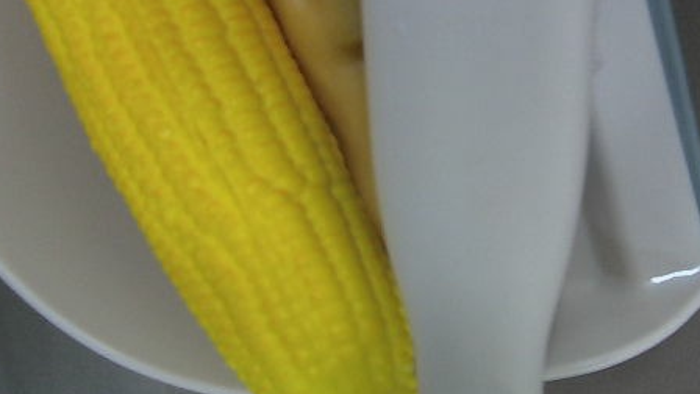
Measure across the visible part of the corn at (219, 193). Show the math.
True size ≈ 4.2 cm
Edges: (143, 232), (332, 137)
Apparent size = √((332 - 143)² + (232 - 137)²) = 212 px
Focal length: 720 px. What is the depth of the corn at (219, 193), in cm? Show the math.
Depth = focal length · true size / apparent size = 720 · 4.2 / 212 = 14.3 cm
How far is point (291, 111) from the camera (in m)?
0.14
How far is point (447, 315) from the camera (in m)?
0.12
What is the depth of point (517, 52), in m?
0.11
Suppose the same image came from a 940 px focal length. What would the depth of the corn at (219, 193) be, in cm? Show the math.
Depth = focal length · true size / apparent size = 940 · 4.2 / 212 = 18.6 cm
